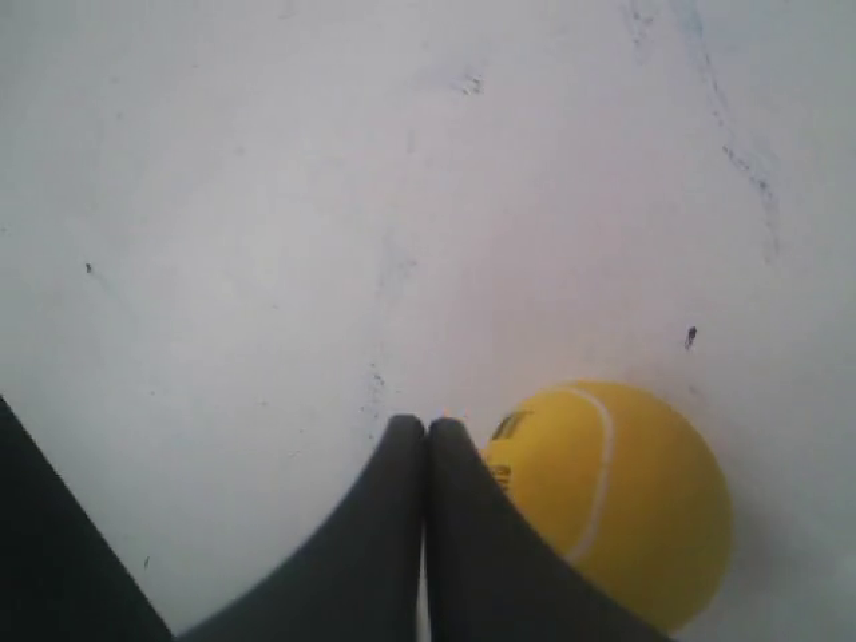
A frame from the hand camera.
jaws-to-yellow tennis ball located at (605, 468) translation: 3.8 cm to the right; 1.0 cm down; 1.4 cm forward
